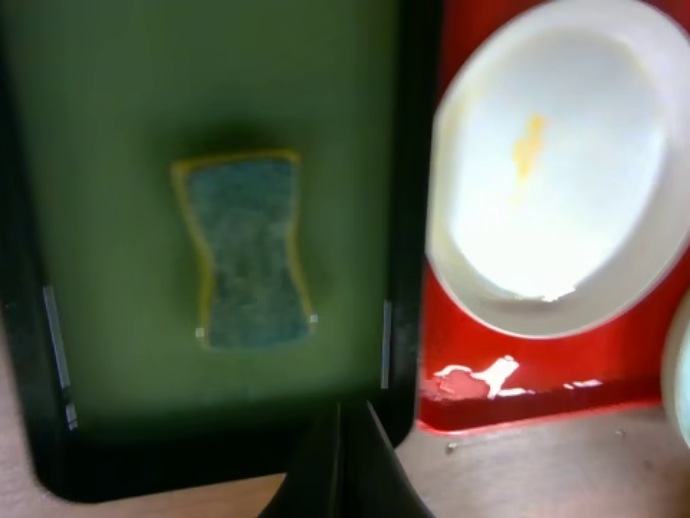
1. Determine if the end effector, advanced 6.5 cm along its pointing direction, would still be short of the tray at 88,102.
yep
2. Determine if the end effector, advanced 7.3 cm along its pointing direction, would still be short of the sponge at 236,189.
yep
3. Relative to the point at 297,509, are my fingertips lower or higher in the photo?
The fingertips are higher in the photo.
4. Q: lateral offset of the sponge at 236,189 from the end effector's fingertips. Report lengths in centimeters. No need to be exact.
From here, 5 cm to the left.
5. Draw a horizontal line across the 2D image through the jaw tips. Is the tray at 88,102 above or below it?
In the 2D image, the tray at 88,102 is above the jaw tips.
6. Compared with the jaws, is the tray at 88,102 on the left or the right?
For the tray at 88,102, it's left.
